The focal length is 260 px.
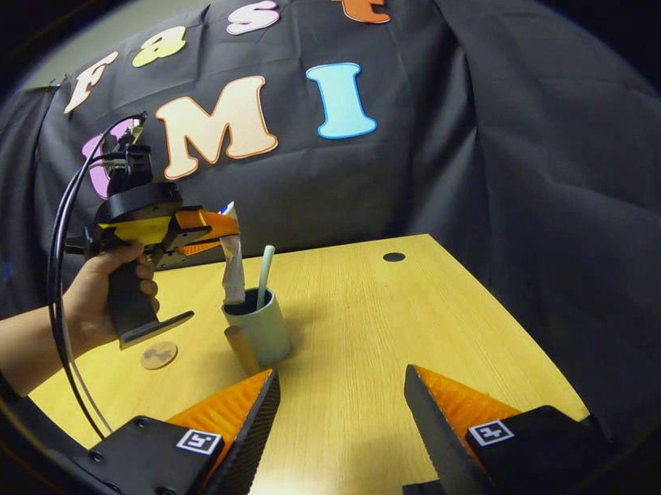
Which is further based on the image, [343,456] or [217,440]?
[343,456]

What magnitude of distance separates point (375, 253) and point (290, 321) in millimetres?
341

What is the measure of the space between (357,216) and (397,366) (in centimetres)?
56.8

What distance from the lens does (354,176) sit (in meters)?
0.74

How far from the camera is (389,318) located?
398 millimetres

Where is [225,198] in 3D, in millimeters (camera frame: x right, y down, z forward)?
(-325, -175, 739)

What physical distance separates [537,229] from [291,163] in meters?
0.76

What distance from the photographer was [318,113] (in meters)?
0.67

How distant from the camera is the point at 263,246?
2.629 ft

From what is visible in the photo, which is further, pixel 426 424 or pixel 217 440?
pixel 426 424

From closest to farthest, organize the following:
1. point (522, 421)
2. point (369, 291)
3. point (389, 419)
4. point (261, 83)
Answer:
point (522, 421), point (389, 419), point (369, 291), point (261, 83)

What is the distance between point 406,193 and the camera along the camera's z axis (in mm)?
770

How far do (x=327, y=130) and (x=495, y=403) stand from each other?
0.78m

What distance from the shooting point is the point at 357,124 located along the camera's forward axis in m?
0.69

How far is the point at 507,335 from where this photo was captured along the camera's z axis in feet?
0.95

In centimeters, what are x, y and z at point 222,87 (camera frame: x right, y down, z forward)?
(-34.0, -57.8, 60.3)

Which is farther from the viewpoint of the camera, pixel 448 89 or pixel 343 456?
pixel 448 89

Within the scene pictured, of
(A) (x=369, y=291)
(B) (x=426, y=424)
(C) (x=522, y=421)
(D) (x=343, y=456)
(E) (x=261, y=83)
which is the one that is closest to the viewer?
(C) (x=522, y=421)

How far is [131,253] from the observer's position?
190 mm

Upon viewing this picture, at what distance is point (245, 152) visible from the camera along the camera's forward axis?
2.279ft

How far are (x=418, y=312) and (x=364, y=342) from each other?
11.4cm

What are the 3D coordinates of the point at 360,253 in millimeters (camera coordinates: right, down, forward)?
(80, 19, 695)

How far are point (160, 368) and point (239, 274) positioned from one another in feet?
0.84
